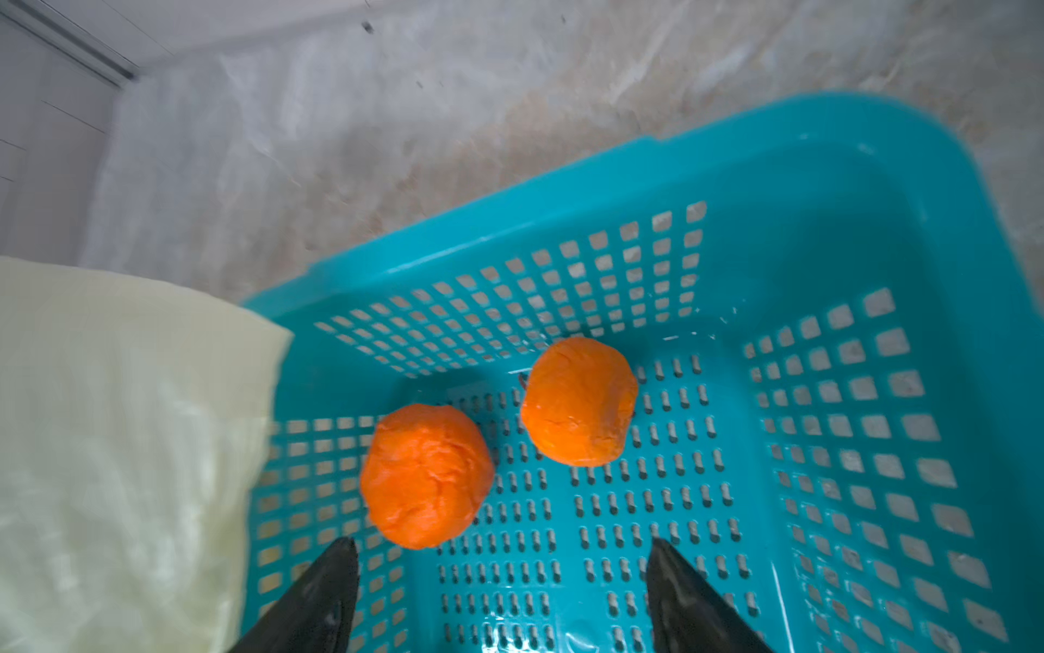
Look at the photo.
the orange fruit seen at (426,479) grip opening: 6.8 cm.
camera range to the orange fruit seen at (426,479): 18.1 cm.
